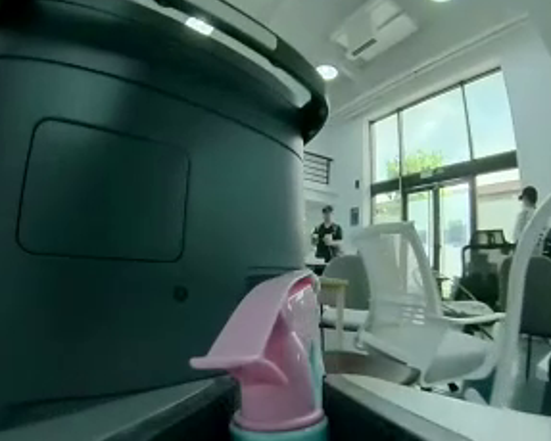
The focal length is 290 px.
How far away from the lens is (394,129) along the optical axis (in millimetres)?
6392

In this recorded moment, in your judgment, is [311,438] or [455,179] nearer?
[311,438]

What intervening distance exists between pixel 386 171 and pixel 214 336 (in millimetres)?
6834

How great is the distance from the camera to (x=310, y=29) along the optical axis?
208.34 inches

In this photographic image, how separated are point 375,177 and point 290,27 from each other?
12.439 feet

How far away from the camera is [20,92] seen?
21.4cm

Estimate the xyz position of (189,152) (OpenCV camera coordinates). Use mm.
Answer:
(-97, -78, 319)

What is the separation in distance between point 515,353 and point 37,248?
46.3 cm

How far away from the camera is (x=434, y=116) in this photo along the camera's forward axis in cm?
552.5

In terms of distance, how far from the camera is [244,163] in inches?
14.80

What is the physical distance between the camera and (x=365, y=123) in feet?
22.53

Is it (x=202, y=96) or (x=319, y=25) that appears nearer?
(x=202, y=96)

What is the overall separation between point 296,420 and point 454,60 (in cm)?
645.3

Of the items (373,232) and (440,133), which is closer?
(373,232)

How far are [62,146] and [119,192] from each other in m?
0.07

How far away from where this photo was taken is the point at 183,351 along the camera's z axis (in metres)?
0.30

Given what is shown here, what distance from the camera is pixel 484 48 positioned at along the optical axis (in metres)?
4.17

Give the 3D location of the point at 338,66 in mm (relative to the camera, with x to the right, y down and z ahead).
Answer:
(1427, -3535, 6179)

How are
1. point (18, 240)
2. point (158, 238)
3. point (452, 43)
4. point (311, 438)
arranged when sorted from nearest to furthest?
point (311, 438) < point (18, 240) < point (158, 238) < point (452, 43)

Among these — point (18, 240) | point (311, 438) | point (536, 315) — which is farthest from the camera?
point (536, 315)

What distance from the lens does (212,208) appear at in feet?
1.10

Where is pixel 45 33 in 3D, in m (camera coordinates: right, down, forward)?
(-0.234, -0.197, 0.226)

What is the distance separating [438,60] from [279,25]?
10.272ft
